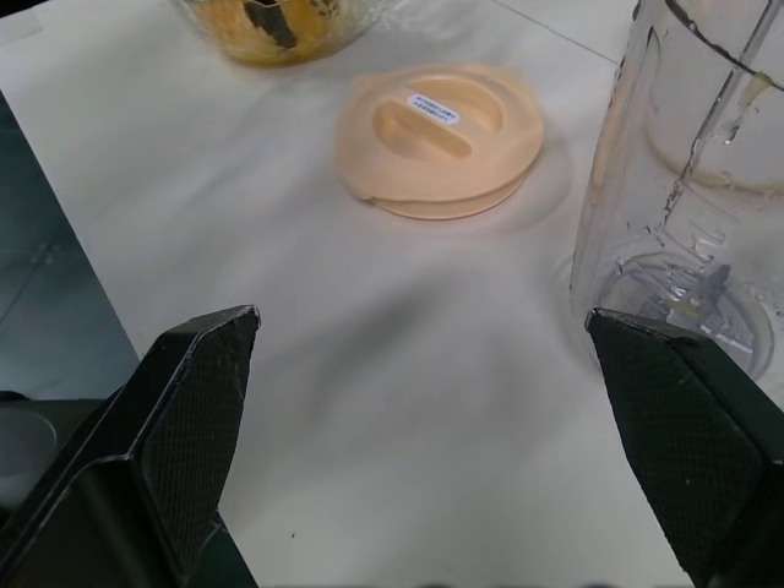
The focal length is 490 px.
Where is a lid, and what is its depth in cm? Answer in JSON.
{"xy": [439, 141], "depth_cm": 29.0}
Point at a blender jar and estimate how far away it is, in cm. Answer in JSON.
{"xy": [257, 31], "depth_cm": 36.6}
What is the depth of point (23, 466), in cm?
28.9
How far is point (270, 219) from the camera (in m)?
0.290
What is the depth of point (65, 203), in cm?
31.9
